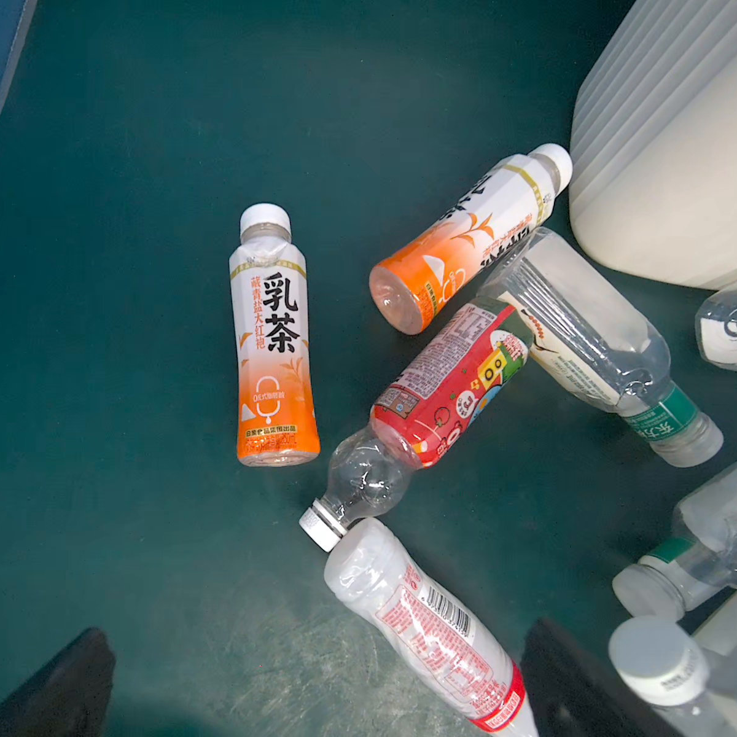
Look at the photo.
Q1. Compared with the orange tea bottle located at (274,344), which side edge of the frame is the red-capped bottle located at (427,631) closer to, left or right? Answer in JSON.
A1. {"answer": "right"}

Q2. A person faces the camera. To push the orange tea bottle located at (274,344) toward the red-capped bottle located at (427,631), which way should they slide it, their right or left? Answer in JSON.
A2. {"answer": "left"}

Q3. If you pan a magnifier downward starting at the photo's top edge, which of the red-capped bottle located at (427,631) or the orange tea bottle located at (274,344) does it pass over first? Answer in JSON.
A3. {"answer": "the orange tea bottle"}

